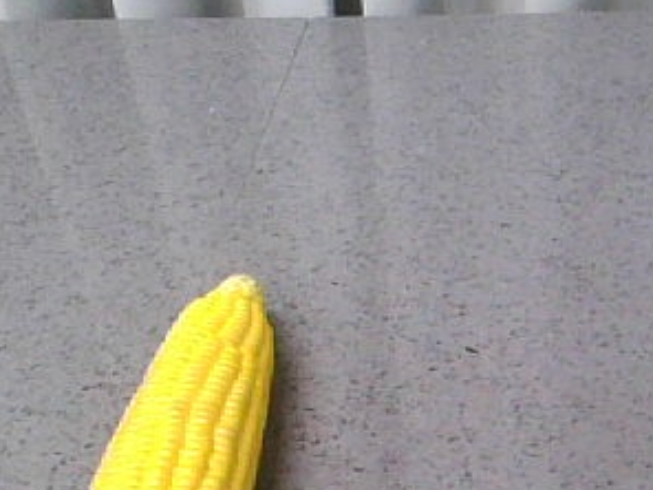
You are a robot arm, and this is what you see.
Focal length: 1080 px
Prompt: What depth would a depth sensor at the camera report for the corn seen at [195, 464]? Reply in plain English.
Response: Around 34.2 cm.

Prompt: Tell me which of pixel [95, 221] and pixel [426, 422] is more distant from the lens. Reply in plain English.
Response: Pixel [95, 221] is deeper.

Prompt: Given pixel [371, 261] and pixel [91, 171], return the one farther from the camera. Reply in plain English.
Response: Pixel [91, 171] is further.

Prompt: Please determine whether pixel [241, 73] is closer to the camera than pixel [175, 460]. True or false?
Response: false

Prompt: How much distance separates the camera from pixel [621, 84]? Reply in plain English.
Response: Roughly 63.3 cm.

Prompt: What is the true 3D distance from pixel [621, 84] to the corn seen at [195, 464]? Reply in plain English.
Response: About 39.7 cm, straight-line.

